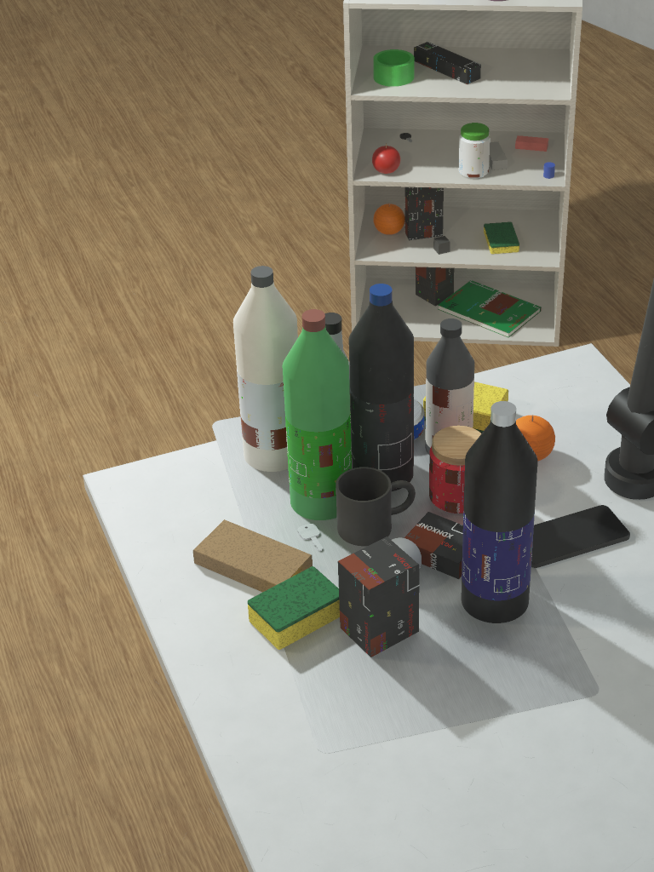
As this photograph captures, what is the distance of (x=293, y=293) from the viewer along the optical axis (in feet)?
13.776

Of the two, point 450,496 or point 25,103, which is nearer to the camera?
point 450,496

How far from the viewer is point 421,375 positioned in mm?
3889

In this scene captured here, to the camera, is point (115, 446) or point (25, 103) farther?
point (25, 103)

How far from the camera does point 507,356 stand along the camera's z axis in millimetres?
3943

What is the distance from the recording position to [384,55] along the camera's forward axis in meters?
3.684

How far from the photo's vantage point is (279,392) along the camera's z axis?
223.2 cm

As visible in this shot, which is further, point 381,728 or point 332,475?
point 332,475

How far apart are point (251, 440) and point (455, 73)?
1647 millimetres

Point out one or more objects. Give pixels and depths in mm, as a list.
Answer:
- mug (367,505): 2137 mm

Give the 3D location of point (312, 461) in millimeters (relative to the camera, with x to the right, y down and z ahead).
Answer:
(-20, 34, 2163)

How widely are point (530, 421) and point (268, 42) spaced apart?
11.348 ft

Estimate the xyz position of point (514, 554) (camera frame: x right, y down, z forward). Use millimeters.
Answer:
(233, 147, 1989)

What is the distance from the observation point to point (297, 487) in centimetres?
220.7

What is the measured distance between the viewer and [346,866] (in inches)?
69.52

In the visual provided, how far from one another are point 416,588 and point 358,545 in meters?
0.200

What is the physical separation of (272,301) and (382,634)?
482 millimetres

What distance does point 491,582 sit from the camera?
79.28 inches
